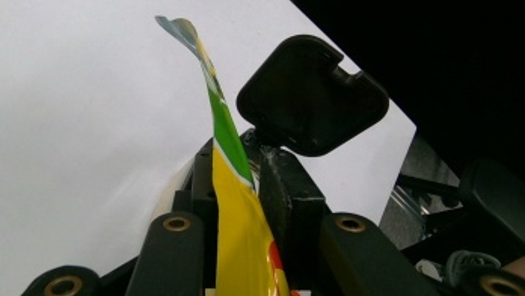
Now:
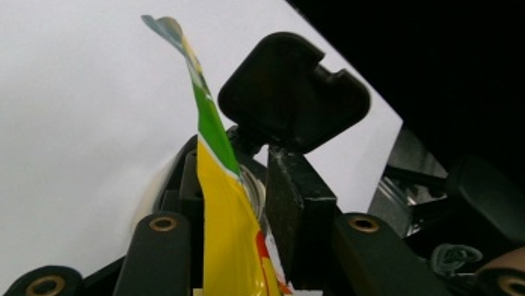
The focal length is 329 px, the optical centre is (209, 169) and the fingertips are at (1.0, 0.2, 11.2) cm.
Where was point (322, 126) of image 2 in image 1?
[339, 127]
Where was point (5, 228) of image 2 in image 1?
[25, 228]
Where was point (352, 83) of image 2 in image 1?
[370, 84]
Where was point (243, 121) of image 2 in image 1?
[261, 124]
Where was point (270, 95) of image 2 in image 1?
[288, 97]
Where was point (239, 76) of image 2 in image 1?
[257, 79]
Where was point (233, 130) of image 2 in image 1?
[250, 132]
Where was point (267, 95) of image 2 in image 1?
[285, 97]
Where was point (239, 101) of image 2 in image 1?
[257, 104]
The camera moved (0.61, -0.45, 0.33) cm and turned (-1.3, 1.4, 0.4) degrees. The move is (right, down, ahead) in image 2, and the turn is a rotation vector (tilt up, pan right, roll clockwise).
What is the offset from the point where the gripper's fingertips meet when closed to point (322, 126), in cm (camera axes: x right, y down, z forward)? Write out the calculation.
Match in image 1: (339, 127)
Lens distortion: small
Corrected for the turn = (339, 127) rotated by (1.3, -1.4, -0.4) degrees = (330, 119)
Disparity in x = 330 - 322 = 8 px, too small to triangulate
Depth ~ 19.9 cm
Right of the camera = (x - centre x) * depth / focal length = (322 - 209) * 19.9 / 329 = 6.8 cm
Down from the camera = (y - centre y) * depth / focal length = (126 - 169) * 19.9 / 329 = -2.6 cm
From the fingertips = (right, down, depth) - fingertips = (6.8, -2.6, 19.9) - (1.0, 0.2, 11.2) = (5.8, -2.8, 8.7) cm
If I closed now, would that point be between the fingertips? no
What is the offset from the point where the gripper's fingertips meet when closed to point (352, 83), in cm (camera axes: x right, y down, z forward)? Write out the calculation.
Match in image 1: (370, 84)
Lens distortion: small
Corrected for the turn = (370, 84) rotated by (1.3, -1.4, -0.4) degrees = (360, 76)
Disparity in x = 360 - 352 = 8 px, too small to triangulate
Depth ~ 17.2 cm
Right of the camera = (x - centre x) * depth / focal length = (352 - 209) * 17.2 / 329 = 7.5 cm
Down from the camera = (y - centre y) * depth / focal length = (83 - 169) * 17.2 / 329 = -4.5 cm
From the fingertips = (right, down, depth) - fingertips = (7.5, -4.5, 17.2) - (1.0, 0.2, 11.2) = (6.5, -4.7, 6.0) cm
If I closed now, would that point be between the fingertips? no
